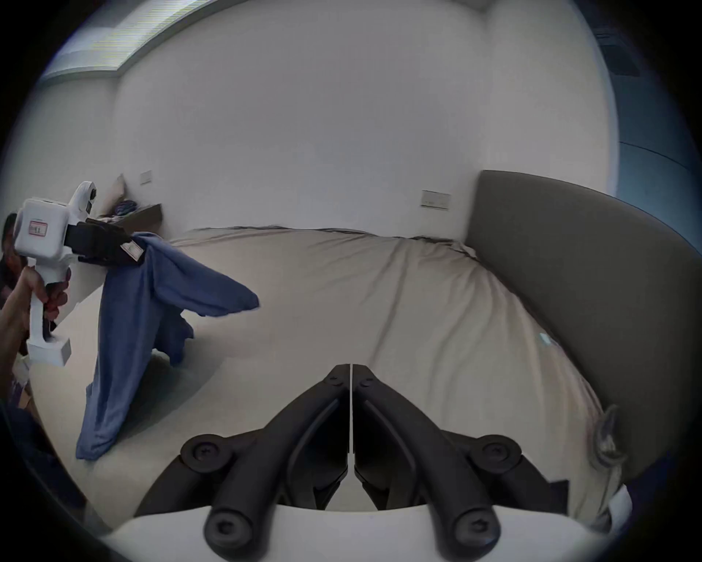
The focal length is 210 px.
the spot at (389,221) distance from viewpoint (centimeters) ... 120.3
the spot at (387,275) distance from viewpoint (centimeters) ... 78.2
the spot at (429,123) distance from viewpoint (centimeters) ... 88.7
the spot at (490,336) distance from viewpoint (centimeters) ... 49.7
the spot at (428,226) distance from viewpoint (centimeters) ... 119.9
